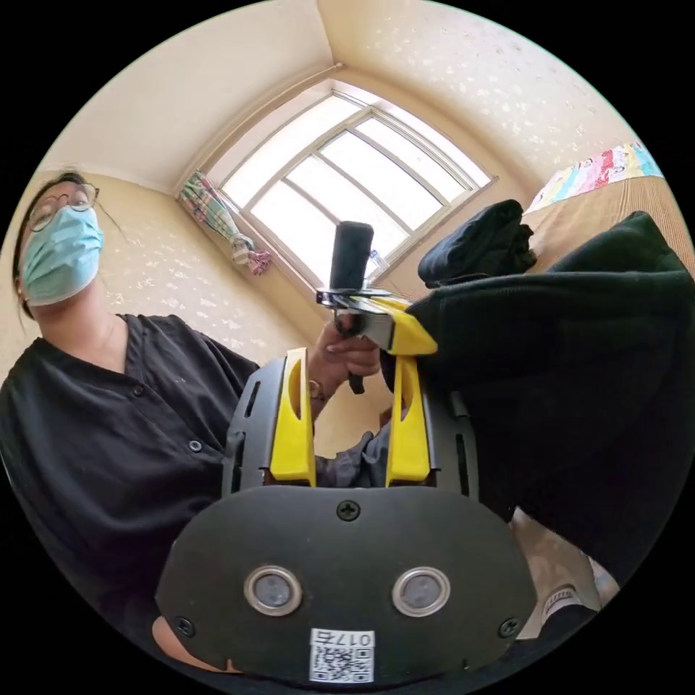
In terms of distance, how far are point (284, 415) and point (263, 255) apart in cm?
178.6

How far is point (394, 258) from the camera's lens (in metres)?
1.496

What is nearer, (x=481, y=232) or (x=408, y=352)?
(x=408, y=352)

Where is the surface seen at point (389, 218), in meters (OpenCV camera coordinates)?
(0.342, -1.143, 1.459)

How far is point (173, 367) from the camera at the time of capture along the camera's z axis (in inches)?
8.66

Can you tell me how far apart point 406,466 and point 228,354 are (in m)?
0.365

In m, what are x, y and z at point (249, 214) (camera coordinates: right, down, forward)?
(-0.961, -1.370, 1.572)

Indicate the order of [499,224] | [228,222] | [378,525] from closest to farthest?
[378,525], [499,224], [228,222]

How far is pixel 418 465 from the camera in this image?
6.1cm

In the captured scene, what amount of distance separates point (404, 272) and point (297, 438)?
167.3 centimetres

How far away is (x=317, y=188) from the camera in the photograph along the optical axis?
1.458 metres

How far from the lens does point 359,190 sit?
141.8 cm

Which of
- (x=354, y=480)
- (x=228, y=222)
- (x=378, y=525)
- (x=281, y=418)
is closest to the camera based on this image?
(x=378, y=525)

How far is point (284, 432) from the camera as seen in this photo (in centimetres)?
7.1

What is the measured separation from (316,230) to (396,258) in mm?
727

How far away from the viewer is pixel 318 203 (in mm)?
1493

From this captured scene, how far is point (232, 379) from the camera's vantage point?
30.3cm

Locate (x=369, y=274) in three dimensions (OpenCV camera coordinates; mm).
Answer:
(173, -655, 1558)

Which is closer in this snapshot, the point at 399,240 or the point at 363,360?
the point at 363,360

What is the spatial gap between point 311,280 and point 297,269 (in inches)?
6.64

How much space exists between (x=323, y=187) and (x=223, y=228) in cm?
96.4

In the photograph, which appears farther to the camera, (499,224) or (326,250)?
(326,250)

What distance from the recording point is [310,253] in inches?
63.64
